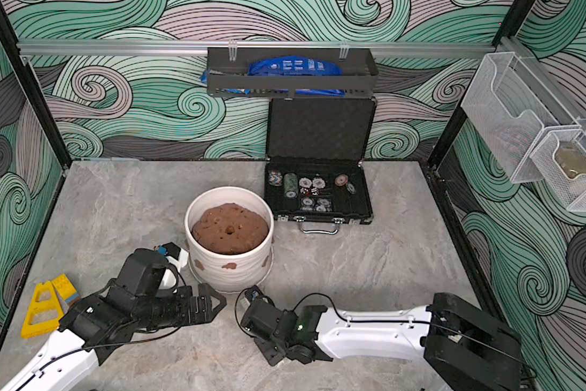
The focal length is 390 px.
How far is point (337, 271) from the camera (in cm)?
99.0
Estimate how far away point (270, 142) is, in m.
1.17
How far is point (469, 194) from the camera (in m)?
1.11
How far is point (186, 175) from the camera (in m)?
1.20
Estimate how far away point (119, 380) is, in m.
0.82
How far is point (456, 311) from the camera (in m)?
0.47
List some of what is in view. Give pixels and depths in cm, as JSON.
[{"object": "black poker chip case", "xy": [315, 174], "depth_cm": 118.5}]
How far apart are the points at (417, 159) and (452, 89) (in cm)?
25.4
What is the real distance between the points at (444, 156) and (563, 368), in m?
0.64
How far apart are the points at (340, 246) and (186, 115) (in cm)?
57.9
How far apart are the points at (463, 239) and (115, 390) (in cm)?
98.3
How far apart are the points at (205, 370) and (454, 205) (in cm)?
87.9
